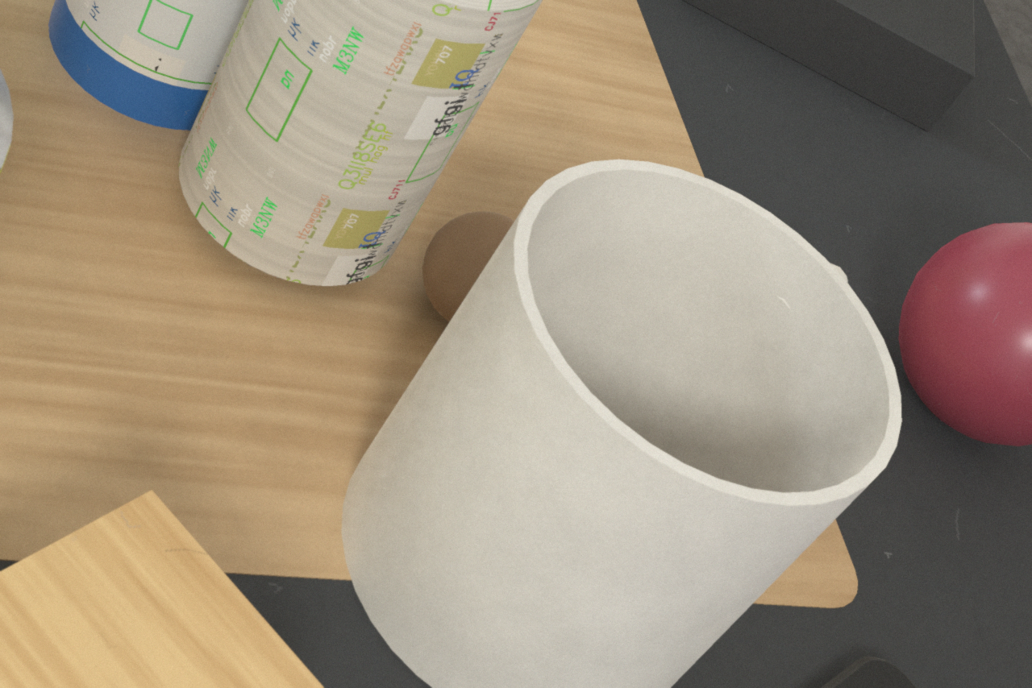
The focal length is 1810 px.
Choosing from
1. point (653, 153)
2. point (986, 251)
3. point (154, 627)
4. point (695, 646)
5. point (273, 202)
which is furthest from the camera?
point (653, 153)

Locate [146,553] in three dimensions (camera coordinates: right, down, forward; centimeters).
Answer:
(-6.5, 3.7, 31.9)

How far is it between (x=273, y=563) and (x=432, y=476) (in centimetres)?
4.8

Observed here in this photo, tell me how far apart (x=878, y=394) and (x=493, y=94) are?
202 mm

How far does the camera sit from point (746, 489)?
1.125 feet

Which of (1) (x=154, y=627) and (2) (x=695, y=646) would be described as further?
(2) (x=695, y=646)

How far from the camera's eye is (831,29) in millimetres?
629

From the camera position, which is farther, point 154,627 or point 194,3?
point 194,3

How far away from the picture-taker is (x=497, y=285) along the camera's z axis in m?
0.361

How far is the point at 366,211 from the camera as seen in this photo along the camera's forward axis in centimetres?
43.6

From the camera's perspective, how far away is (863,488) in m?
0.359

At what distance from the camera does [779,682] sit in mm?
445

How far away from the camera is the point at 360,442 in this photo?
434mm

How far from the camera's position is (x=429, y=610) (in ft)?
1.270

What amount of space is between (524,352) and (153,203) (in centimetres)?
14.6

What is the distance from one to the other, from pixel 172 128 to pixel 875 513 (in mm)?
218

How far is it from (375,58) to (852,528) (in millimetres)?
192

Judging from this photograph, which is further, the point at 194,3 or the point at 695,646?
the point at 194,3

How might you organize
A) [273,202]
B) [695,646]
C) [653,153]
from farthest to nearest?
[653,153] > [273,202] > [695,646]

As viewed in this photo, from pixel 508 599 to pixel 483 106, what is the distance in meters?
0.210

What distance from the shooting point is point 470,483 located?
36.7cm

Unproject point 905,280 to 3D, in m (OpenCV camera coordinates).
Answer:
(0.125, -0.020, 0.583)

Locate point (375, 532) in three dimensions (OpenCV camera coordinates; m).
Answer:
(-0.031, 0.041, 0.398)
